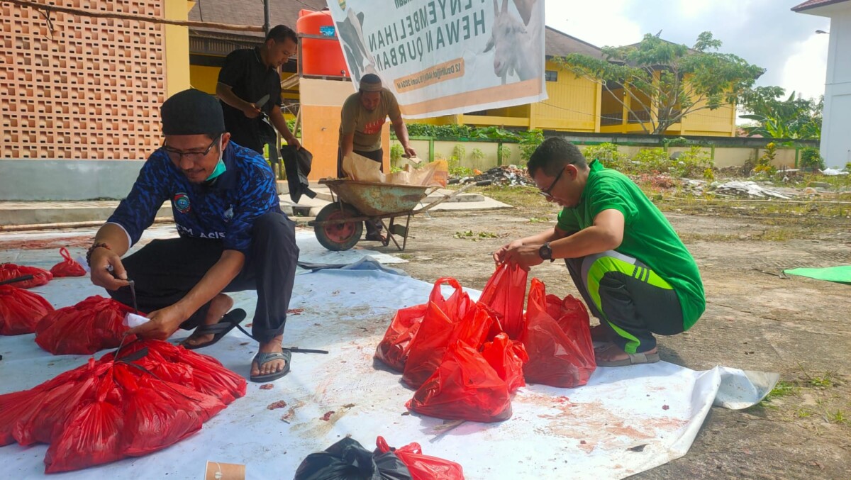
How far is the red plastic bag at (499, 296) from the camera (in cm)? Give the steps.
Edge pixels: (517, 264), (510, 338)
Real size ≈ 31.8 cm
Size in the image = √((517 - 510)² + (338 - 264)²) = 74 px
Focal length ≈ 600 px
Distance from the camera = focal length × real size / size in the image = 600 × 31.8 / 74 = 257.8 cm
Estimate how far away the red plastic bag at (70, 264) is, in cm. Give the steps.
Edge pixels: (49, 270), (86, 270)
Real size ≈ 24.4 cm
Size in the image = 86 - 49 = 37 px
Distance from the camera = focal length × real size / size in the image = 600 × 24.4 / 37 = 395.7 cm
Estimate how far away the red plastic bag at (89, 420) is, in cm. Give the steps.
Edge pixels: (103, 376), (103, 464)
Real size ≈ 24.2 cm
Size in the image = 464 - 376 = 88 px
Distance from the camera = focal length × real size / size in the image = 600 × 24.2 / 88 = 165.0 cm
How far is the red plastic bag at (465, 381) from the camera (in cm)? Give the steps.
Edge pixels: (406, 403), (511, 403)
Real size ≈ 34.3 cm
Size in the image = 511 - 406 = 105 px
Distance from the camera = focal length × real size / size in the image = 600 × 34.3 / 105 = 196.0 cm
